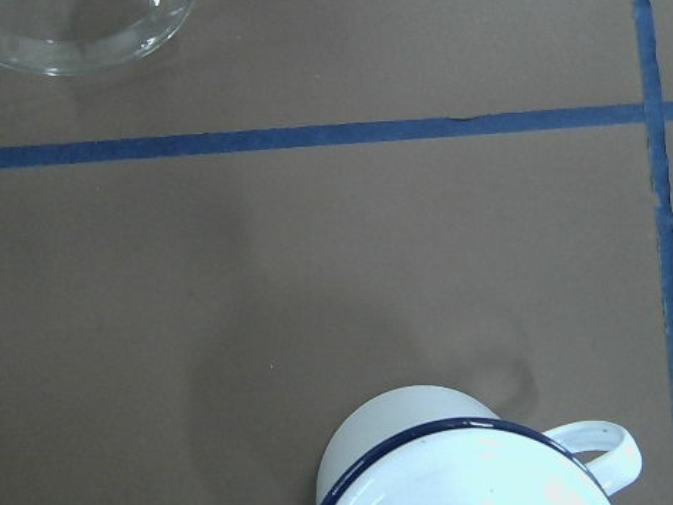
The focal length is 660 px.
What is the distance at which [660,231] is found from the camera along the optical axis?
32.1 cm

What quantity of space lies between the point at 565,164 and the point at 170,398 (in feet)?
0.72

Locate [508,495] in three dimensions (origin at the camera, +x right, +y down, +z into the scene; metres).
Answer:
(0.051, 0.073, 0.196)

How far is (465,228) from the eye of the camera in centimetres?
31.8

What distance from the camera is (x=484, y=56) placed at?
31.9 cm

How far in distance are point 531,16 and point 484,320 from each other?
0.496 ft

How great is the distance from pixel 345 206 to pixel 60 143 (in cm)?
13.5

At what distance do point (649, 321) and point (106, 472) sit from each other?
0.880 ft

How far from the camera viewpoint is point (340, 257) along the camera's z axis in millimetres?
316

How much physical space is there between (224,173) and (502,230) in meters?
0.14

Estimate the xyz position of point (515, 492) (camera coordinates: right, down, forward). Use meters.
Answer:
(0.053, 0.072, 0.196)

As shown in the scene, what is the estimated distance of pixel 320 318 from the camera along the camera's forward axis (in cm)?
31.5

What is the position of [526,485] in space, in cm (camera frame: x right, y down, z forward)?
(5.7, 7.0, 19.7)

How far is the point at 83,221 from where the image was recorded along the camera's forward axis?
12.27 inches

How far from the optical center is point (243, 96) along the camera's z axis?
31.5cm

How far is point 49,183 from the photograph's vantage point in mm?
312

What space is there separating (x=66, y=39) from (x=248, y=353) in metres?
0.17

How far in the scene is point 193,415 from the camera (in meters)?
0.31
